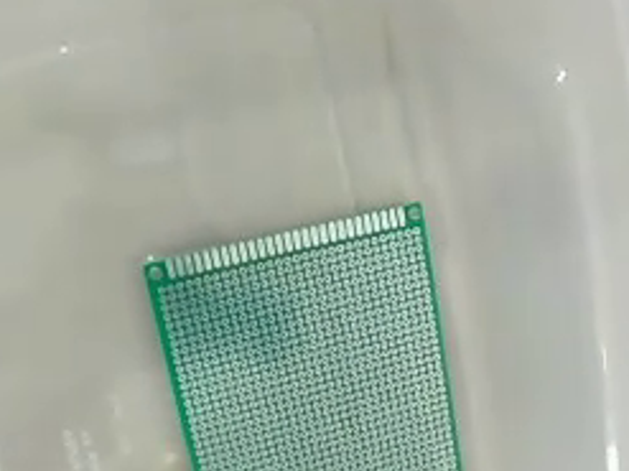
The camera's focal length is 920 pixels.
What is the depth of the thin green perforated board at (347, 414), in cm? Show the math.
Real size ≈ 7.7 cm
Endpoints: (190, 449), (449, 392)
Apparent size = √((449 − 190)² + (449 − 392)²) = 265 px
Distance from the camera = focal length × real size ÷ apparent size = 920 × 7.7 ÷ 265 = 26.7 cm
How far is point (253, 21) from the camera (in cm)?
23.4
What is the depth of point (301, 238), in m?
0.250
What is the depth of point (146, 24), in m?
0.230
